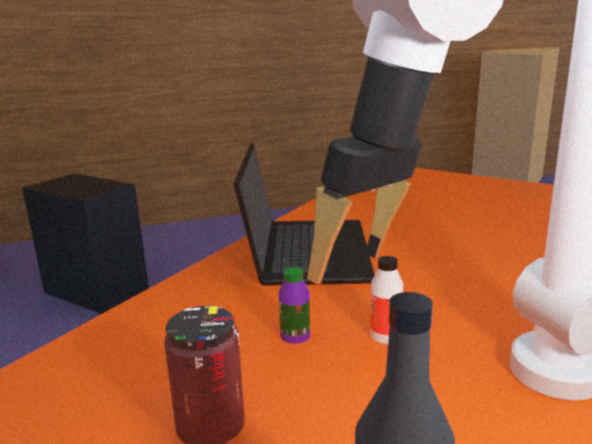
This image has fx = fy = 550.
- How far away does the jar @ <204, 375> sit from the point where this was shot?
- ~630mm
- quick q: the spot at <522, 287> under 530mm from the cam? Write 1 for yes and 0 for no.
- 0
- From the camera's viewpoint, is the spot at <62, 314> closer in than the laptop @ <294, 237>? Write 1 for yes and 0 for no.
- 0
